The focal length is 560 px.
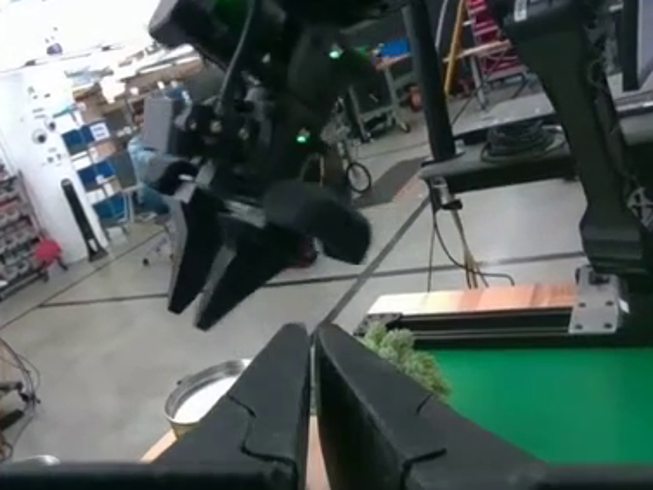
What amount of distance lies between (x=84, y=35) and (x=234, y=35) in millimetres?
6154

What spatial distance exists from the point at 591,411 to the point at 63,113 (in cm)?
602.2

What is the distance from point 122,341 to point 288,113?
12.460 feet

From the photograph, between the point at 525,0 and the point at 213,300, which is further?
the point at 525,0

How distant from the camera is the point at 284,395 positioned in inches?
2.92

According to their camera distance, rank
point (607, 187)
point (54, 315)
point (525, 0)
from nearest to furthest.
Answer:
point (525, 0) < point (607, 187) < point (54, 315)

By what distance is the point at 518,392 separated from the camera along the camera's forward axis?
670 millimetres

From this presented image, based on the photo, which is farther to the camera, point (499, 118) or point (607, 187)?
point (499, 118)

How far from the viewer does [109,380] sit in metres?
3.274

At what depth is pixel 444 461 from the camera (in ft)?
0.195

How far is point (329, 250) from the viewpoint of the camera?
1.080 feet

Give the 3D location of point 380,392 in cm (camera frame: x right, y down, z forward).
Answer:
(0.7, 2.0, 7.6)

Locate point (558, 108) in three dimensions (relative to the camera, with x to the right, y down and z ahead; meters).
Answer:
(0.225, -0.134, 0.581)

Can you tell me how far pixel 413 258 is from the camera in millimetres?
3652

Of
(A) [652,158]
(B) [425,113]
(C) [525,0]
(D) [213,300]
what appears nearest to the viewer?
(D) [213,300]

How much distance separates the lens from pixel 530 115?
1.205m

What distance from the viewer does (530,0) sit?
53.5 cm

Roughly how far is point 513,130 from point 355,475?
1.197 metres

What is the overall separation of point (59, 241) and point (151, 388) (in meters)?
3.340

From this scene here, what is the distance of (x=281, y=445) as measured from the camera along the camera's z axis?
6.1 cm

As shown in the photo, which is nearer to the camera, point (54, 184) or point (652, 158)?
point (652, 158)

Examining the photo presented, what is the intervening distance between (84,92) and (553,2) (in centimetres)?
600.0

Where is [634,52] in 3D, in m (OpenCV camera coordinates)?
(0.460, -0.290, 0.902)
